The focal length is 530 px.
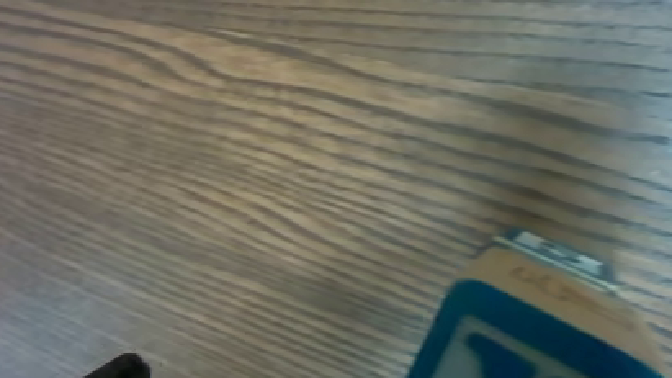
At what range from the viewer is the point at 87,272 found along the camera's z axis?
0.715 feet

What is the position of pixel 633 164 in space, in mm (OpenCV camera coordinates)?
(80, -7, 134)

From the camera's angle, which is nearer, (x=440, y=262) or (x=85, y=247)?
(x=440, y=262)

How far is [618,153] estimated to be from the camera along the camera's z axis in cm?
13.6

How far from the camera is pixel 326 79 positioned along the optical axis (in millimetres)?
172

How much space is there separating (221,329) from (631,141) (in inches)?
5.76

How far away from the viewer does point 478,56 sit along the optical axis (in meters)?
0.15

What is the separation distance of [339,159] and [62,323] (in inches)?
5.43

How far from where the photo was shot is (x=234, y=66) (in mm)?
187

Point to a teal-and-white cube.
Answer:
(553,247)

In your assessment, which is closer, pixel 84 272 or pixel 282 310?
pixel 282 310

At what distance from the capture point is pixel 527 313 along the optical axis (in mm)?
68

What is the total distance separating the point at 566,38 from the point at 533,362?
0.347 ft

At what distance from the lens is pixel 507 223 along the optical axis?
14.9 cm

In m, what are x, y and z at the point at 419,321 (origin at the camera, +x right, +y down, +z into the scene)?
(0.026, 0.041, 0.160)

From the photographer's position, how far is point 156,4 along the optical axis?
0.20 metres

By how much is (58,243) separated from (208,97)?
92 mm

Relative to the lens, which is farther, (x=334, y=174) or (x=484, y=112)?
(x=334, y=174)
